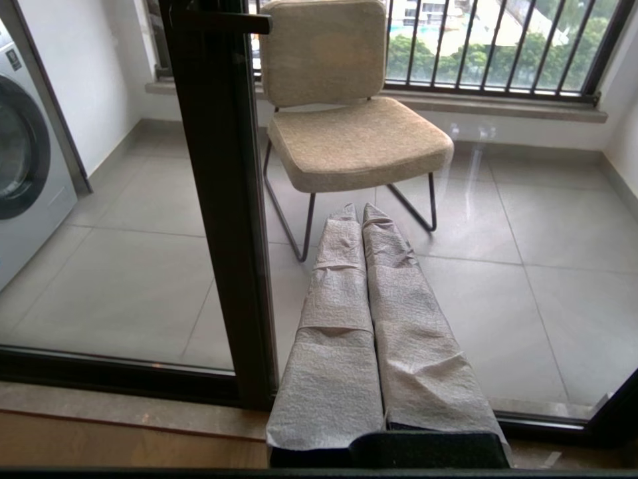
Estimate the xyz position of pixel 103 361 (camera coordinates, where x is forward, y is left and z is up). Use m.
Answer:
(1.276, 0.632, -0.362)

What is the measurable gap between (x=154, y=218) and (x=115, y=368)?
79.9cm

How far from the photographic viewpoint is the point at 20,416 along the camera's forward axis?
4.001 ft

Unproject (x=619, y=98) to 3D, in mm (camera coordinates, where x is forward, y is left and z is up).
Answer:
(2050, -1427, 668)

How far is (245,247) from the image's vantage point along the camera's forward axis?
84.7cm

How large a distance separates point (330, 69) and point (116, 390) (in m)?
1.415

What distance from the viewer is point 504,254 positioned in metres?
1.734

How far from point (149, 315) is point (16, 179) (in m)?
0.660

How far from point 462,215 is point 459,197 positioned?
0.132 metres

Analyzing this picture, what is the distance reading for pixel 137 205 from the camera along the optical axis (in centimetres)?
197.6

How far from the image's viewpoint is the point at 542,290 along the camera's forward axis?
1598 millimetres

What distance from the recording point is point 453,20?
202.7 centimetres

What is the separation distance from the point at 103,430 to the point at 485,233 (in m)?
1.549

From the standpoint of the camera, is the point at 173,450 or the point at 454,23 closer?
the point at 173,450

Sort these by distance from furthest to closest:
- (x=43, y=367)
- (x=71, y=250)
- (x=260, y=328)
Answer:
1. (x=71, y=250)
2. (x=43, y=367)
3. (x=260, y=328)

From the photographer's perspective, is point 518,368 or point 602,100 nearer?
point 518,368

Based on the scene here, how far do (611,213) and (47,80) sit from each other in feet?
7.849

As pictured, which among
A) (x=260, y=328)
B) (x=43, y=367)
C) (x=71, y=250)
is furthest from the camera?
(x=71, y=250)

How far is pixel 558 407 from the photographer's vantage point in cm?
127.3

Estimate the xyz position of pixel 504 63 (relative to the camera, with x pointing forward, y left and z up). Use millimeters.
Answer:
(2131, -910, 857)

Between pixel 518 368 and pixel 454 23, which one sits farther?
pixel 454 23

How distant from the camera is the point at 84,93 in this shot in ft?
6.360

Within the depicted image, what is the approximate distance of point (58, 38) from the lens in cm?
174.9
